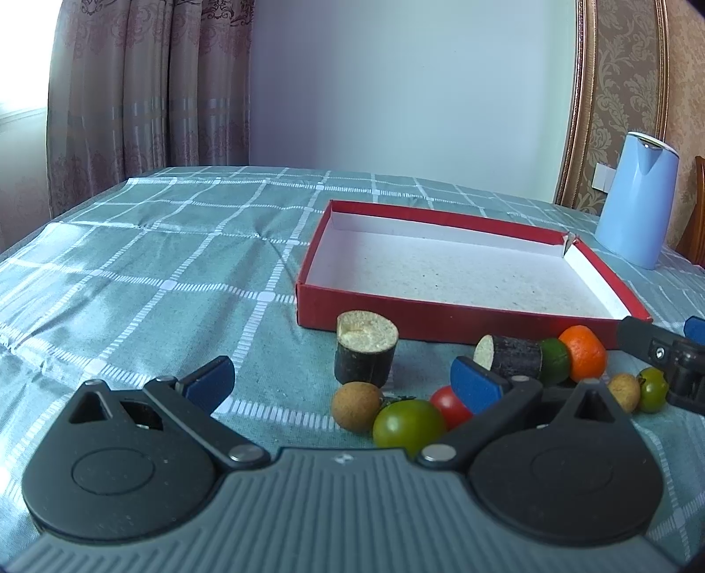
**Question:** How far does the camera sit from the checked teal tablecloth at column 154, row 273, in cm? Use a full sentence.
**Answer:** From the lens, the checked teal tablecloth at column 154, row 273 is about 26.8 cm away.

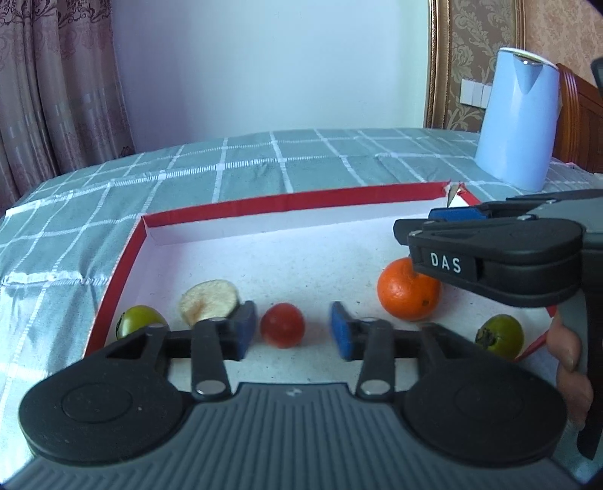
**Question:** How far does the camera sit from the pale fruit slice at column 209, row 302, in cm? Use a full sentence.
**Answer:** From the lens, the pale fruit slice at column 209, row 302 is about 15.1 cm away.

